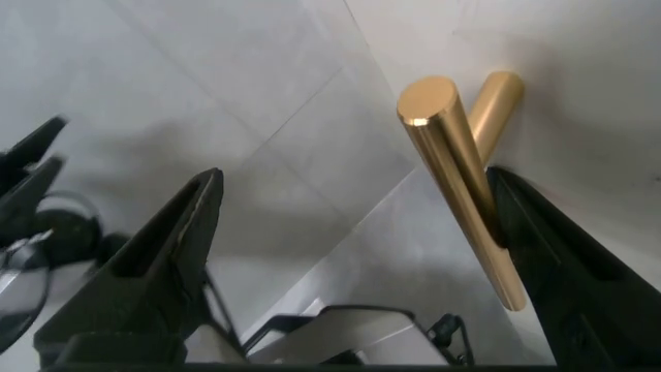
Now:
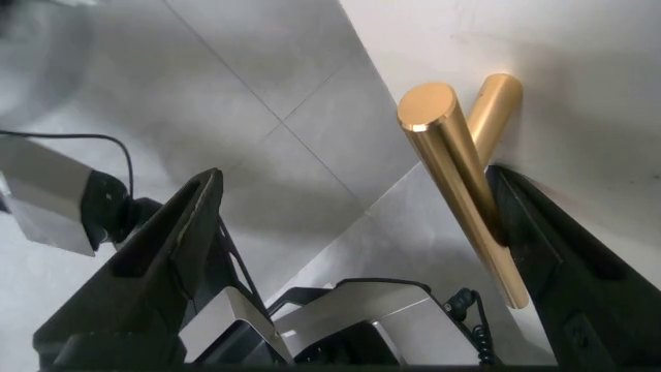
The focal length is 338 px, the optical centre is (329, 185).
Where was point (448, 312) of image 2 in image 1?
[432, 339]
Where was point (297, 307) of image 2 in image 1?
[281, 335]
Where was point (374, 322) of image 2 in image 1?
[358, 352]
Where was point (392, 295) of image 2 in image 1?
[376, 322]
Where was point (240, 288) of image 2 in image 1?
[214, 326]
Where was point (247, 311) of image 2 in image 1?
[222, 351]
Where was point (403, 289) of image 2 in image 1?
[386, 317]
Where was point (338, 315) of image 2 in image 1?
[322, 344]
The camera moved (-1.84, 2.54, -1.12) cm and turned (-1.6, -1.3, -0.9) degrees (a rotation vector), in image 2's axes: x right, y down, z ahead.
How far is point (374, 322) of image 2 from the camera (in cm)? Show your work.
Same point in image 1: (358, 352)
Lens distortion: small
Without the rotation = (358, 352) rotated by (1.6, 1.3, 0.9) degrees = (363, 341)
Disparity in y = 341 - 322 = 19 px
Pixels from centre = 341 - 185 = 156 px
Depth = (focal length * move down - pixels from centre * move ahead) / disparity = (338 * 2.54 - 156 * (-1.12)) / 19 = (858.52 - (-174.72)) / 19 = 1033.24 / 19 = 54.4 cm
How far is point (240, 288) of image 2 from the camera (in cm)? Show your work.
Same point in image 1: (214, 326)
Lens distortion: small
Without the rotation = (214, 326) rotated by (1.6, 1.3, 0.9) degrees = (222, 312)
Disparity in y = 312 - 288 = 24 px
Pixels from centre = 312 - 185 = 127 px
Depth = (focal length * move down - pixels from centre * move ahead) / disparity = (338 * 2.54 - 127 * (-1.12)) / 24 = (858.52 - (-142.24)) / 24 = 1000.76 / 24 = 41.7 cm
